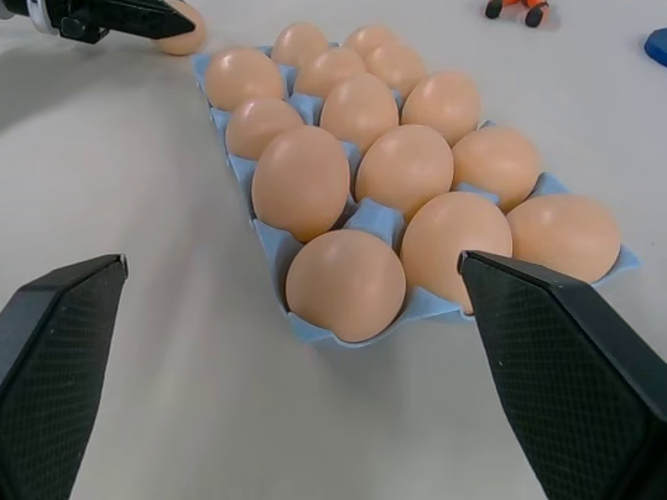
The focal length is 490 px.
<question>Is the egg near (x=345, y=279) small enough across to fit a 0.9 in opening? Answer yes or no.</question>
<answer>no</answer>
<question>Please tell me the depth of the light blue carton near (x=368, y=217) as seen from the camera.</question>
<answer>Depth: 19.8 cm.</answer>
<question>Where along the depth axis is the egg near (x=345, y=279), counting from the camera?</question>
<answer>Depth: 16.5 cm.</answer>
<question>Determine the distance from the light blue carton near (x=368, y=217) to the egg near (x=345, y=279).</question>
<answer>My estimate is 4.2 cm.</answer>
